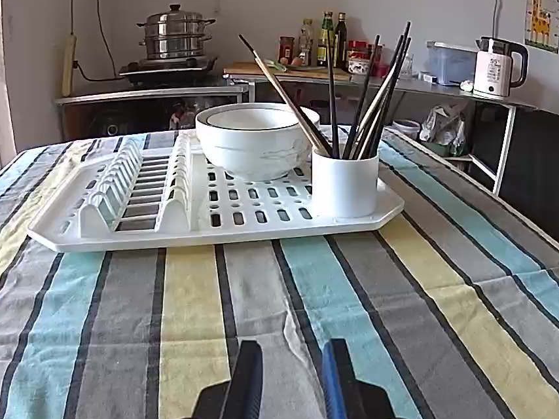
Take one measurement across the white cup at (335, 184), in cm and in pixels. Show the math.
True size ≈ 6.4 cm
Opposite edges: (312, 183), (376, 187)
Size in the image = √((376 - 312)² + (187 - 183)²) = 64 px
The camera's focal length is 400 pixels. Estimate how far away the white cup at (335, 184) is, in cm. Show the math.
Depth = focal length × true size / size in the image = 400 × 6.4 / 64 = 40.0 cm
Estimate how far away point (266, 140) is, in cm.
43.1
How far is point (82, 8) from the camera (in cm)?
127.5
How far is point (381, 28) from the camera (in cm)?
158.2
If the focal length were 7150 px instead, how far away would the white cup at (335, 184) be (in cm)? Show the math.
Depth = focal length × true size / size in the image = 7150 × 6.4 / 64 = 715.0 cm
